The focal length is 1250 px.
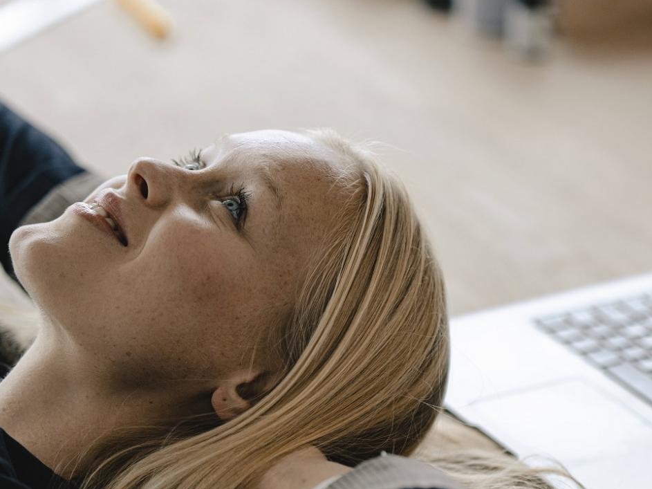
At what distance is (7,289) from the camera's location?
4.42ft

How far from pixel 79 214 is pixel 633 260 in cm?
65

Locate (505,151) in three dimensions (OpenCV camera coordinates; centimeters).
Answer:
(23, -12, 162)

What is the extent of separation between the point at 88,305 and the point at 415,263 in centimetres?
25

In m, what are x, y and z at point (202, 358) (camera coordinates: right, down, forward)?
(-0.09, 0.09, 0.95)

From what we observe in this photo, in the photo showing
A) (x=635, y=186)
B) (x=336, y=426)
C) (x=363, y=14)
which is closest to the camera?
(x=336, y=426)

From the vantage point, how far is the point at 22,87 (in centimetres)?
176

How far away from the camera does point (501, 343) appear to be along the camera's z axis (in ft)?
3.89

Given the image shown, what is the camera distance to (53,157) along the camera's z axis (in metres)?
1.37

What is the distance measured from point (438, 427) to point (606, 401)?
0.15m

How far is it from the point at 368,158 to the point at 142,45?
96 centimetres

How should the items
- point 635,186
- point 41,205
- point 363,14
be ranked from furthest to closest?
point 363,14
point 635,186
point 41,205

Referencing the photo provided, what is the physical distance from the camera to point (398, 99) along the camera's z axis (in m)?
1.75

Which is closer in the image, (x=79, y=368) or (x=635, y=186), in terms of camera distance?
(x=79, y=368)

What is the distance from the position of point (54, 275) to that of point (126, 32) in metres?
1.04

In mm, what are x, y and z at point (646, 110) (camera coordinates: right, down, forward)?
(441, -185, 1710)

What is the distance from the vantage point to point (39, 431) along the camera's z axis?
1008mm

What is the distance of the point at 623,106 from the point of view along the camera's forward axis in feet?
5.65

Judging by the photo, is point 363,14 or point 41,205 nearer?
point 41,205

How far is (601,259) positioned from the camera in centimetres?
137

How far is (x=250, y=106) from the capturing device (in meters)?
1.71

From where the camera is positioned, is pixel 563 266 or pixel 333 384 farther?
pixel 563 266

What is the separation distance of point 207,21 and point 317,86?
0.30m
